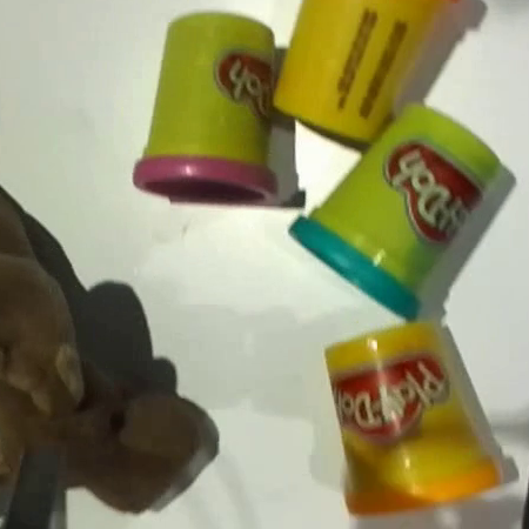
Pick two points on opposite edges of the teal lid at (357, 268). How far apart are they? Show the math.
Real size ≈ 4.8 cm
Endpoints: (294, 222), (418, 314)
Size in pixels = sqrt((418 - 294)^2 + (314 - 222)^2) = 154 px
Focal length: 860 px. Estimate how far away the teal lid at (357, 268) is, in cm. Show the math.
Depth = focal length * real size / size in pixels = 860 * 4.8 / 154 = 26.8 cm
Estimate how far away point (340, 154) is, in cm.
30.8
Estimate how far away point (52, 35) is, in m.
0.341
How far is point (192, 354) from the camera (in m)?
0.337
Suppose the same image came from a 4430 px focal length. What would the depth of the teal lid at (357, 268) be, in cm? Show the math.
Depth = focal length * real size / size in pixels = 4430 * 4.8 / 154 = 138.1 cm
